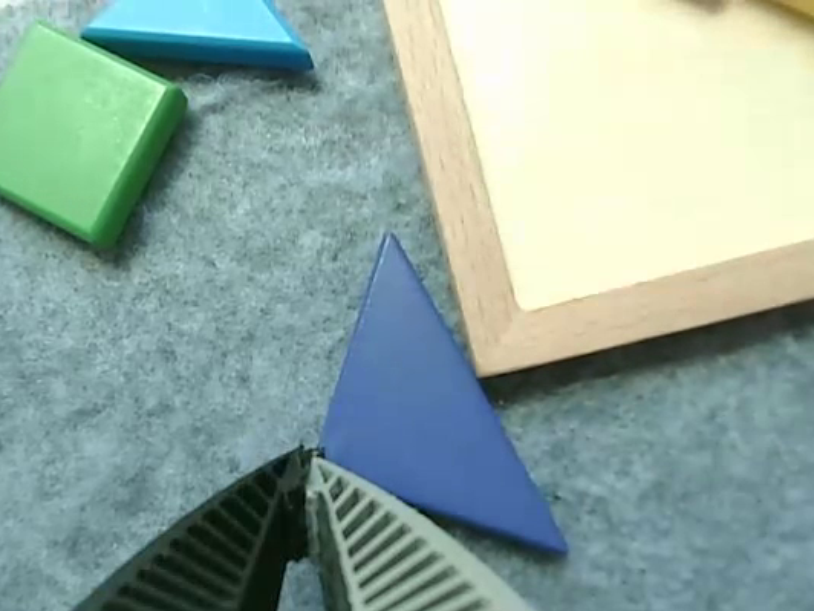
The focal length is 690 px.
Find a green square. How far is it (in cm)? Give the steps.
Location: (75, 129)
Edge pixels: (31, 210), (112, 57)
Size in pixels = √((112 − 31)² + (210 − 57)²) = 173 px
Physical size ≈ 3.4 cm
Distance = focal length × physical size / size in pixels = 690 × 3.4 / 173 = 13.6 cm
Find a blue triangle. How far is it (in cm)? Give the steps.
Location: (412, 424)
Edge pixels: (343, 466), (482, 390)
Size in pixels = √((482 − 343)² + (466 − 390)²) = 158 px
Physical size ≈ 2.8 cm
Distance = focal length × physical size / size in pixels = 690 × 2.8 / 158 = 12.2 cm
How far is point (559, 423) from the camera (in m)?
0.129
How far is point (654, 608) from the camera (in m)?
0.124
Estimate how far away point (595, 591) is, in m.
0.126
